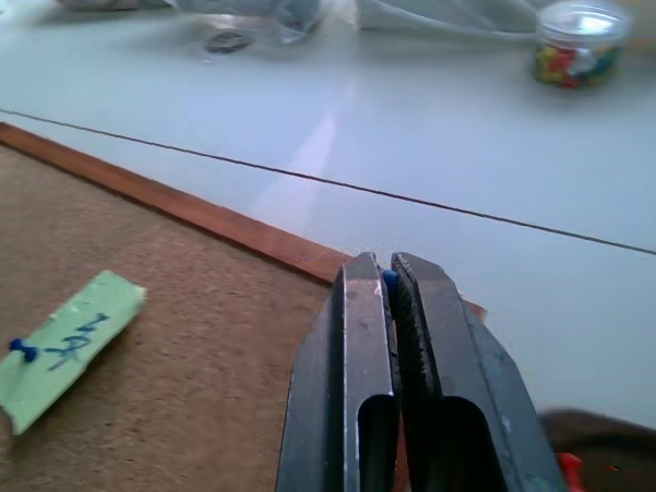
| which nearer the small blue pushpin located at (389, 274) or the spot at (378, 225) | the small blue pushpin located at (389, 274) |
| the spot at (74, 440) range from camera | 16 cm |
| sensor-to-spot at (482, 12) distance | 30 cm |
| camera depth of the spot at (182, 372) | 18 cm |
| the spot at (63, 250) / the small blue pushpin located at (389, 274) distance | 22 cm |
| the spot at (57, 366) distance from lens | 18 cm |
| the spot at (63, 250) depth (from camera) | 24 cm |
